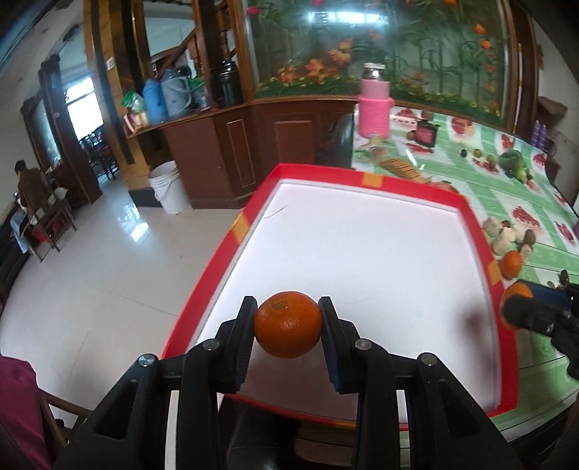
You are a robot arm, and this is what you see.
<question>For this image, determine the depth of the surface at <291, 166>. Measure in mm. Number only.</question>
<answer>279</answer>
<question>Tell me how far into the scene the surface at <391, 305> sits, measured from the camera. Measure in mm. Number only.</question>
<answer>162</answer>
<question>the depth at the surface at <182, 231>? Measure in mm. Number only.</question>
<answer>1491</answer>
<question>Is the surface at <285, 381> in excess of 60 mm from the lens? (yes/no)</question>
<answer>Yes.</answer>
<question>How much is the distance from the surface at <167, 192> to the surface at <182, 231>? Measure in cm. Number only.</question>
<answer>36.3</answer>
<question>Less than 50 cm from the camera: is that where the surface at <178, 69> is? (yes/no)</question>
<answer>No.</answer>
